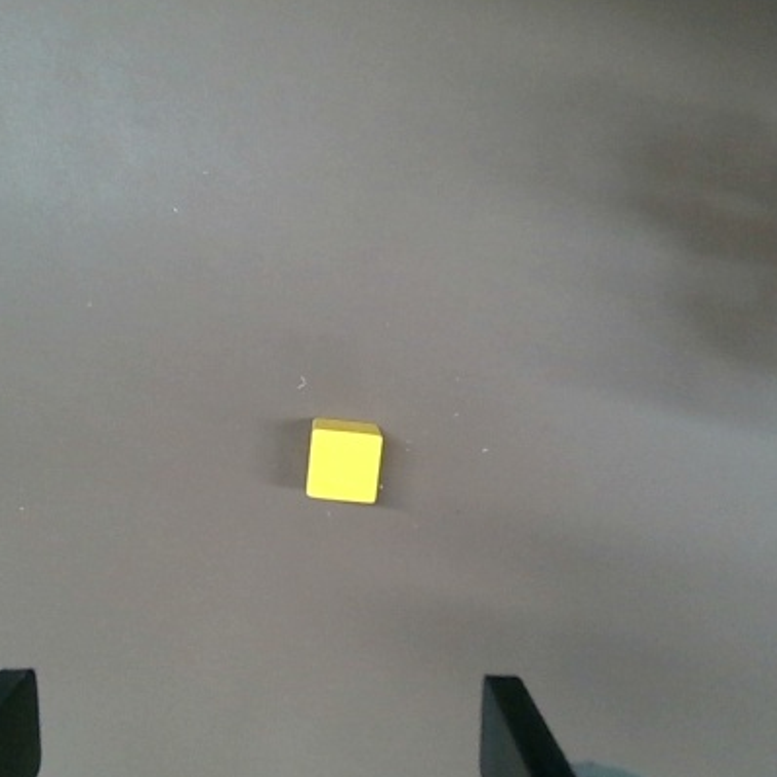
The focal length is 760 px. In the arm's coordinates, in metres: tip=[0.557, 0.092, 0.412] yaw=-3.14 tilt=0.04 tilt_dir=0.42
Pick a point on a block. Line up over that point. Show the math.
Block: pixel (344, 453)
Going straight down, the gripper lands at: (316, 433)
Gap right in the picture ≈ 0.020 m
Gap up in the picture ≈ -0.014 m
Picture right, in the arm's axes = (cos(yaw), sin(yaw)) = (cos(-3.14), sin(-3.14)) = (-1.000, -0.002)
Picture up, in the arm's axes = (-sin(yaw), cos(yaw)) = (0.002, -1.000)
Move = gap right * picture right + gap up * picture up = 0.020 * (-1.000, -0.002) + (-0.014) * (0.002, -1.000) = (-0.020, 0.014) m
New position = tip + move = (0.557, 0.092) + (-0.020, 0.014) = (0.537, 0.106) m
Length of the move = sqrt((-0.020)^2 + 0.014^2) = 0.024 m
Lined up before the move (within 0.02 m)? 0.024 >= 0.02, so no
